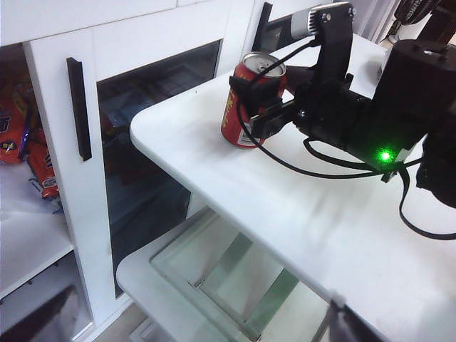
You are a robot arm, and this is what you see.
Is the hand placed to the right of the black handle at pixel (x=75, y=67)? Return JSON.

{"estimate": true}

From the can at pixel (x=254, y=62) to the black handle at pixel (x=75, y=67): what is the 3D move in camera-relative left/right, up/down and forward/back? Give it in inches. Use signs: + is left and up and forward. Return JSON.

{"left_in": 7.7, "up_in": -0.6, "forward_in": -0.9}

